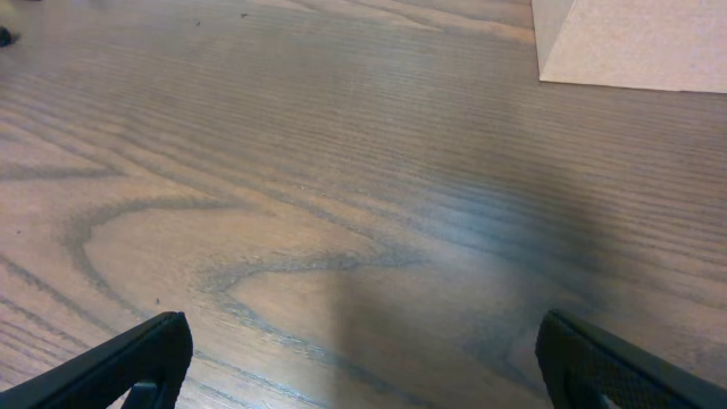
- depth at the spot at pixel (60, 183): 9.1 inches.
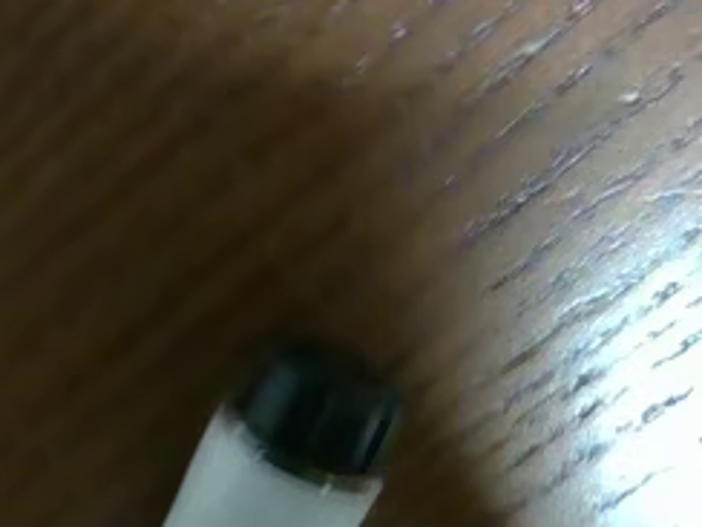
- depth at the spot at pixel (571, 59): 3.3 inches.
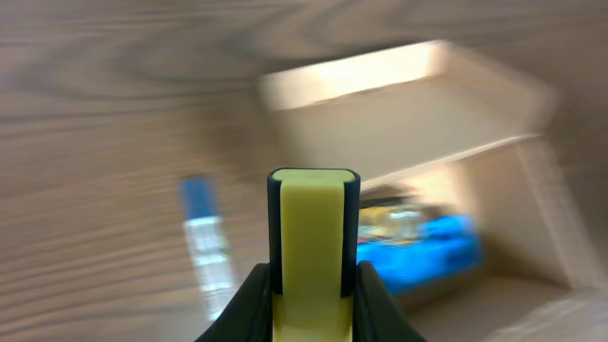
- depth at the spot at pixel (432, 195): 13.6 inches.
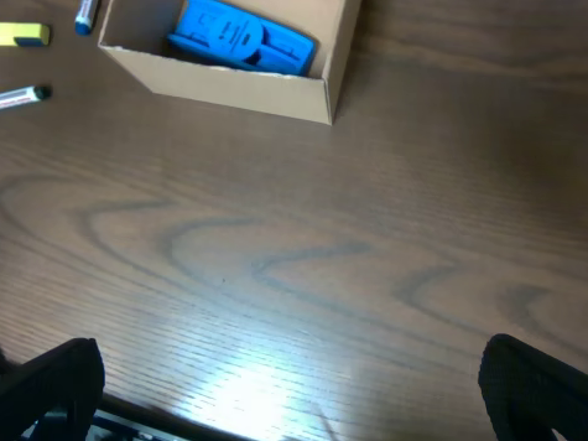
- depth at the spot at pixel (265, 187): 15.4 inches.
